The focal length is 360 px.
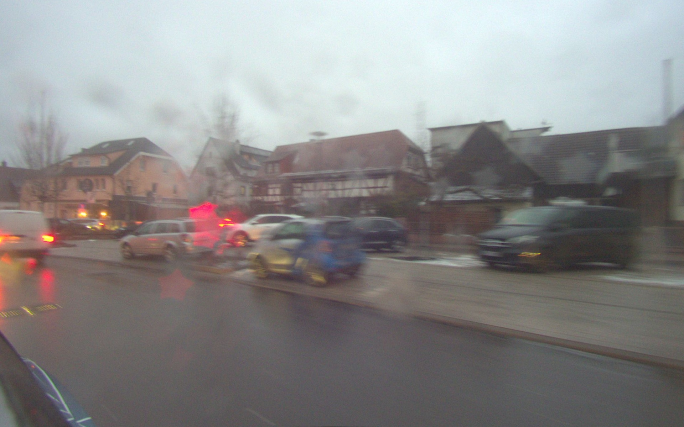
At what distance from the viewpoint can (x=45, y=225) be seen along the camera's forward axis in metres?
11.9

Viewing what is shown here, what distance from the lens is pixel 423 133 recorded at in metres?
12.8

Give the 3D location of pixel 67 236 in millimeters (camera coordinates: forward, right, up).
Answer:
(23986, -18170, -1587)

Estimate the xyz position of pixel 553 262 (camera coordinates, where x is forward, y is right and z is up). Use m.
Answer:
(9.23, 5.63, -1.28)

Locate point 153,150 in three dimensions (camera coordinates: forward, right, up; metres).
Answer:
(45.95, -23.73, 7.73)

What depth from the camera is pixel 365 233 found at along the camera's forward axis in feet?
27.5

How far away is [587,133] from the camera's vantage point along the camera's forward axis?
34266 millimetres

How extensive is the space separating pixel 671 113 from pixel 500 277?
19.7m

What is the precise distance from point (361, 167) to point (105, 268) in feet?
85.4

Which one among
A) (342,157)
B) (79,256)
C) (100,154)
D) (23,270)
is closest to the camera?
(23,270)

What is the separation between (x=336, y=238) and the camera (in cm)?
807

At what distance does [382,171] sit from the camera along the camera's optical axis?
32.2 metres

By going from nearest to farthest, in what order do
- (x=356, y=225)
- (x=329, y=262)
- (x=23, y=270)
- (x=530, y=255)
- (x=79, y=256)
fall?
(x=329, y=262), (x=356, y=225), (x=530, y=255), (x=23, y=270), (x=79, y=256)

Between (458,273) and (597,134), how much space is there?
33.6 meters

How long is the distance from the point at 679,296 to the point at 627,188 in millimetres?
22385

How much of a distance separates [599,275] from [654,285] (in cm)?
116

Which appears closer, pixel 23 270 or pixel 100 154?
pixel 23 270

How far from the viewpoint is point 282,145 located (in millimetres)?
45883

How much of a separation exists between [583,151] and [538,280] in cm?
3171

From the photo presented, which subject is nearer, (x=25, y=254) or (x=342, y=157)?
(x=25, y=254)

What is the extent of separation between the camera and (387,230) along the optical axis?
1528 centimetres

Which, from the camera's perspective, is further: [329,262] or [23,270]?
[23,270]

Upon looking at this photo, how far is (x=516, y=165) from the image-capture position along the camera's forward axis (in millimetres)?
27014
